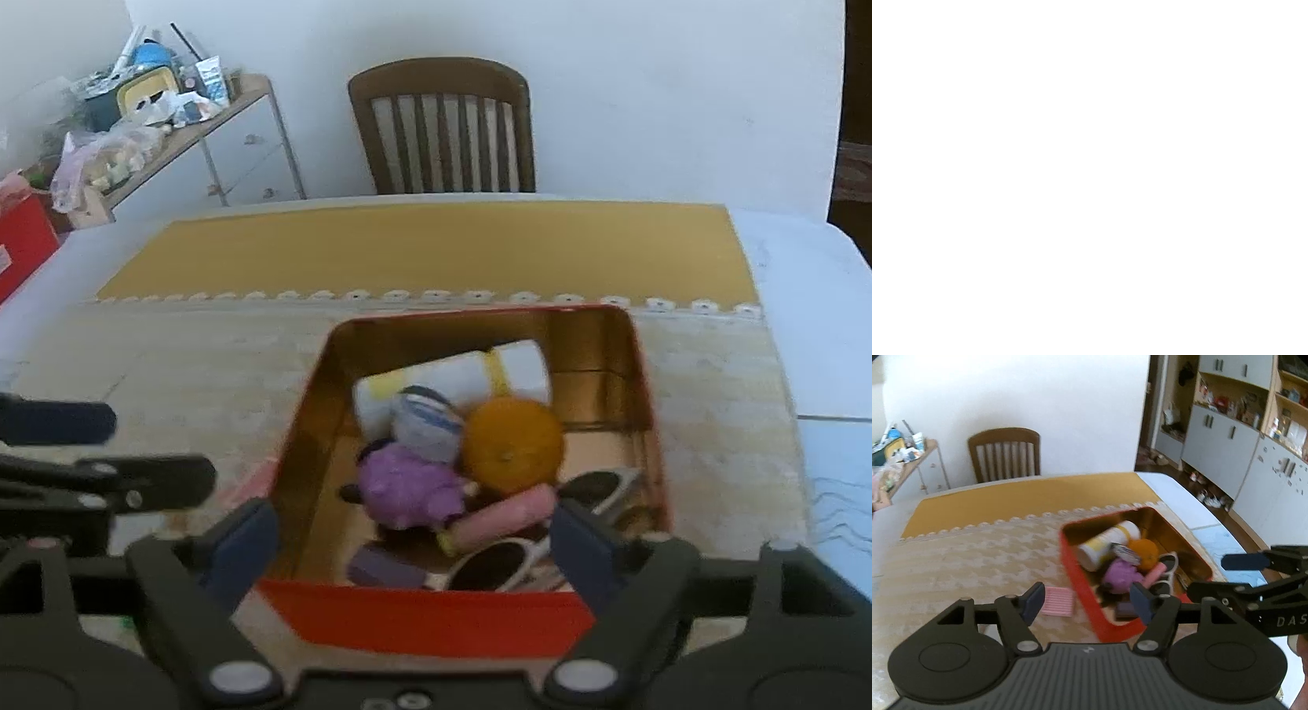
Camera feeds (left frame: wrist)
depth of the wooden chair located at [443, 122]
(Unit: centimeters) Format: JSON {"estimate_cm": 118.0}
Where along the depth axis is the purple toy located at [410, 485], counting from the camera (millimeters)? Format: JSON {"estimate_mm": 272}
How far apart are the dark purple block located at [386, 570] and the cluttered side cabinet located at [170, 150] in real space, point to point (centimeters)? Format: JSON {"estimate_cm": 97.2}
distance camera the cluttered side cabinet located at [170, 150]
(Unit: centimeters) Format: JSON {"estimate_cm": 96.4}
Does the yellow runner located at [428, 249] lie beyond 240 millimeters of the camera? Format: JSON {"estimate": true}
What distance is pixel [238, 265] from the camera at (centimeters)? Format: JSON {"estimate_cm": 58.3}
